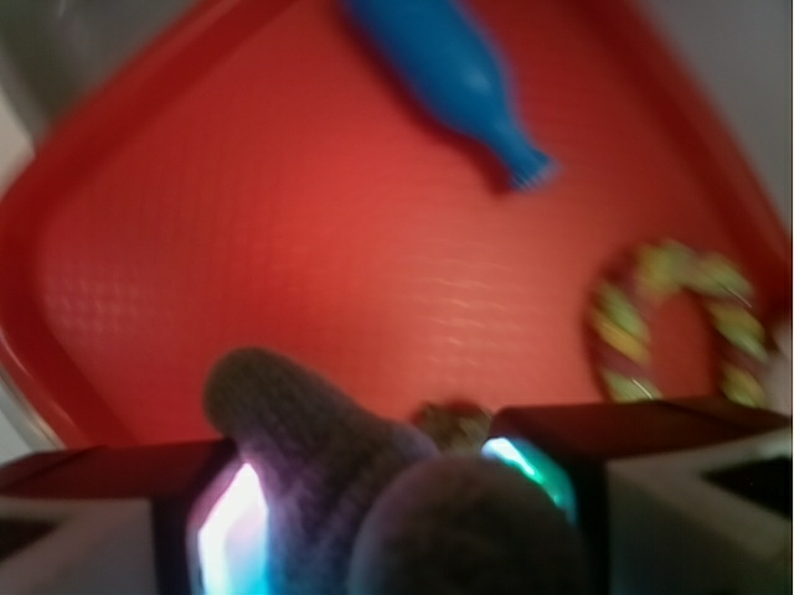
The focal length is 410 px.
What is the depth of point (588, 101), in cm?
15.1
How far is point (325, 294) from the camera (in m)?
0.157
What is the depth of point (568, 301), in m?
0.158
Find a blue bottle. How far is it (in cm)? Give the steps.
Position in the image: (431, 42)
Endpoints: (424, 105), (492, 50)
Apparent size = √((492 − 424)² + (105 − 50)²) = 87 px
Actual size ≈ 3.1 cm
Distance = focal length × actual size ÷ apparent size = 410 × 3.1 ÷ 87 = 14.6 cm
